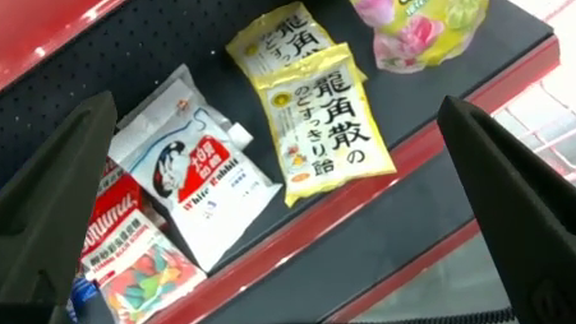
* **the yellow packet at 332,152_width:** 12 cm
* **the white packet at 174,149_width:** 12 cm
